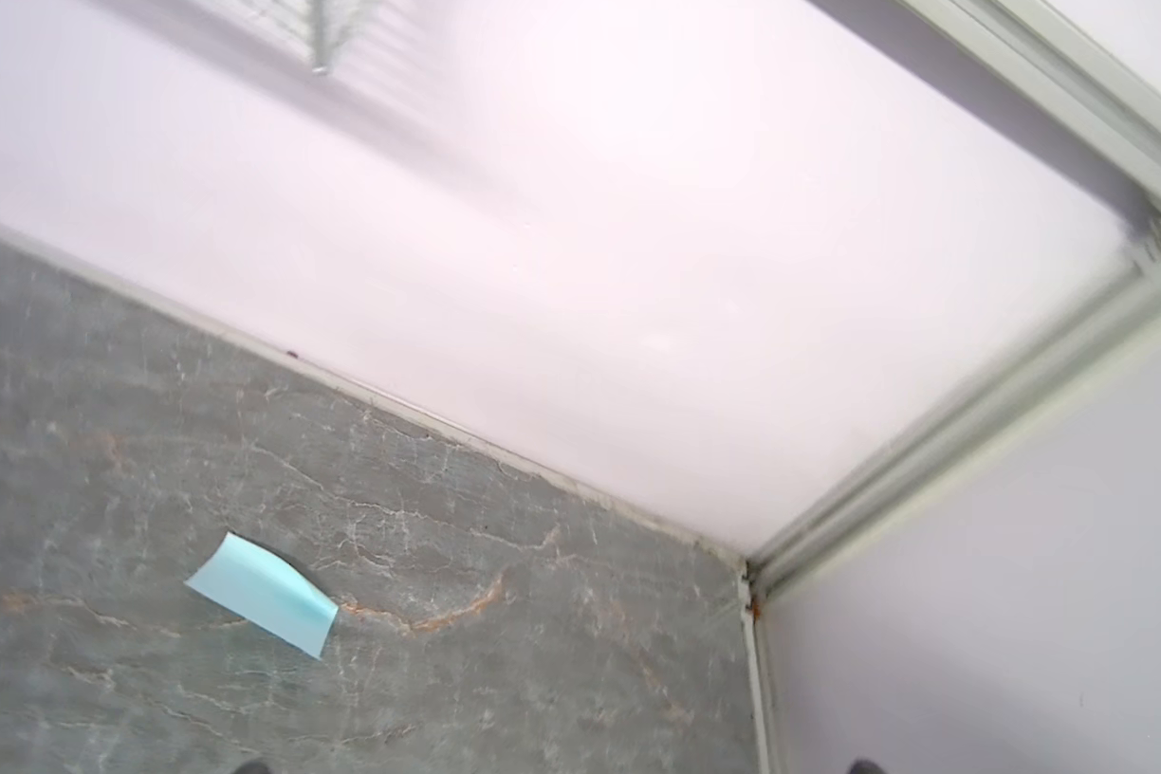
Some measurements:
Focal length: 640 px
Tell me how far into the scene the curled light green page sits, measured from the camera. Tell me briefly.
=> 37.8cm, roughly.
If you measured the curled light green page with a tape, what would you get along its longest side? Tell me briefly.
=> Best guess, 8.0cm.
